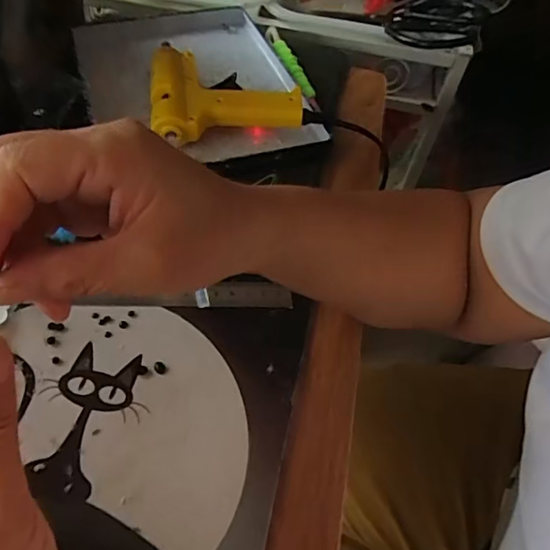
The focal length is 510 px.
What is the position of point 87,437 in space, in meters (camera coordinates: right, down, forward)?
(-0.099, 0.085, 0.266)

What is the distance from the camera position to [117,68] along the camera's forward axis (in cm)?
46.4

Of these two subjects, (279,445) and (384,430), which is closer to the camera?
(279,445)

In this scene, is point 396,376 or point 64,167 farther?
point 396,376

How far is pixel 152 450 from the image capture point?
26.7cm

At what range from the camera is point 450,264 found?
312mm

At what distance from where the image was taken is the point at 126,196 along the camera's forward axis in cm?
17.2

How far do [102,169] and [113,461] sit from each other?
0.540 ft

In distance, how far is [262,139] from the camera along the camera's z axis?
16.56 inches

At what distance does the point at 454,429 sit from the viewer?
486 mm

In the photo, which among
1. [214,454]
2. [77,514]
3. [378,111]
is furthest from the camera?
[378,111]

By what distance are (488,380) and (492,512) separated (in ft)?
0.361

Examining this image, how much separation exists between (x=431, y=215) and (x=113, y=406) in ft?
0.707

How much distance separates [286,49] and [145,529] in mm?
426

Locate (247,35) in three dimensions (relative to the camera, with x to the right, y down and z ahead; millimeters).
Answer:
(-29, -248, 509)

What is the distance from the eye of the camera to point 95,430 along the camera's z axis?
268 millimetres

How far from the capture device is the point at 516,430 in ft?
1.568

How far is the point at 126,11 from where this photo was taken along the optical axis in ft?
1.952

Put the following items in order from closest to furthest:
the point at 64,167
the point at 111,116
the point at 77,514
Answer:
the point at 64,167 → the point at 77,514 → the point at 111,116

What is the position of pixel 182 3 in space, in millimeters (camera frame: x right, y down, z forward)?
(-110, -323, 575)

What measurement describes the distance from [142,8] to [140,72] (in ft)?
0.567

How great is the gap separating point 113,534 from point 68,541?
0.81 inches
